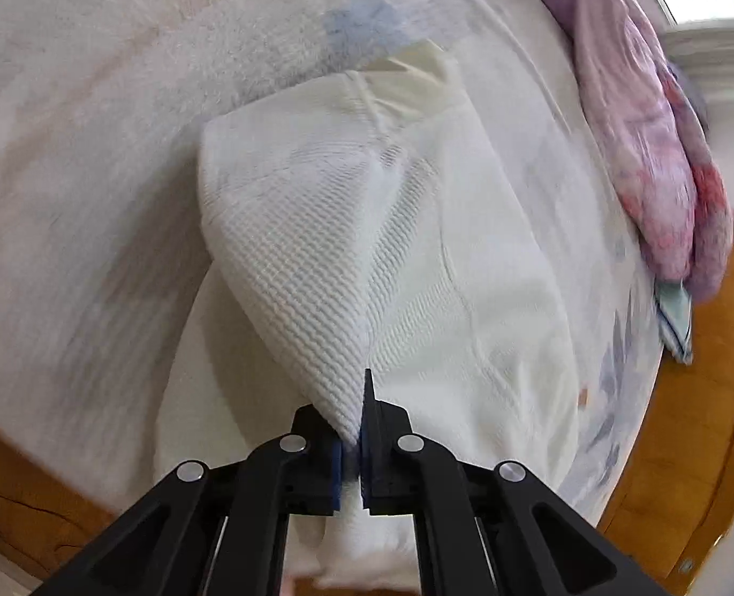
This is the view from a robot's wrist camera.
depth from camera for the spot at pixel column 550, row 88 34cm
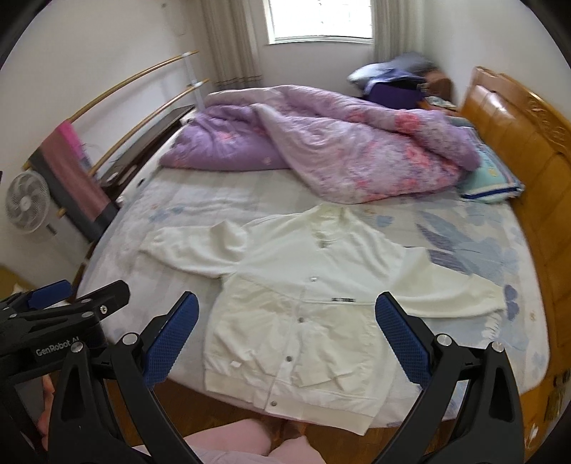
depth from camera for the spot at pixel column 171, row 174 106cm
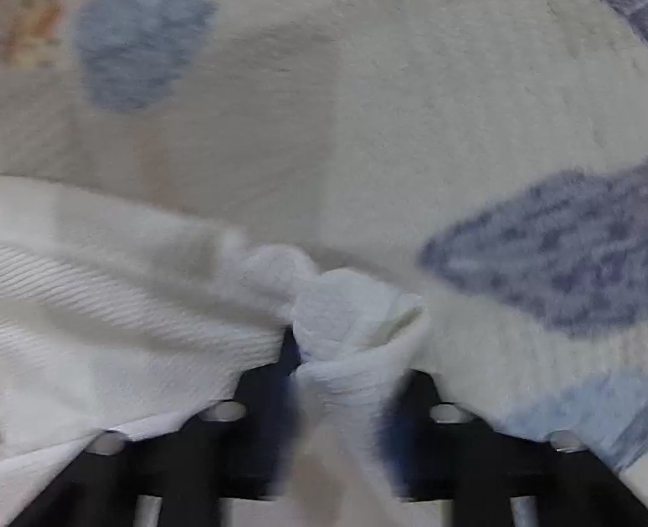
depth from camera for the spot at pixel column 166, row 255 12cm
